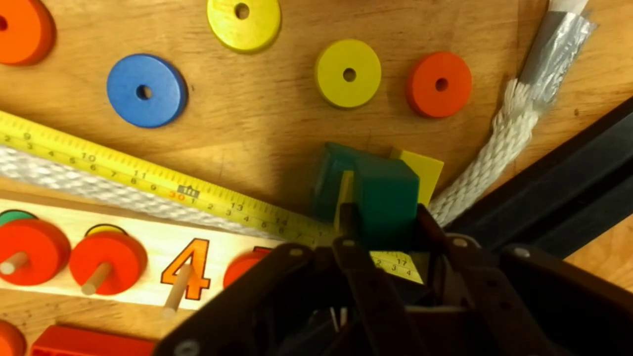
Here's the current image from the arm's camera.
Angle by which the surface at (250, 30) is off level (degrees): 1
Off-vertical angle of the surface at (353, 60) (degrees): 90
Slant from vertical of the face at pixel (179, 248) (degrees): 89
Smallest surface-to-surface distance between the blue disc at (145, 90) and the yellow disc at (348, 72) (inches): 2.7
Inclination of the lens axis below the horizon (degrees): 73
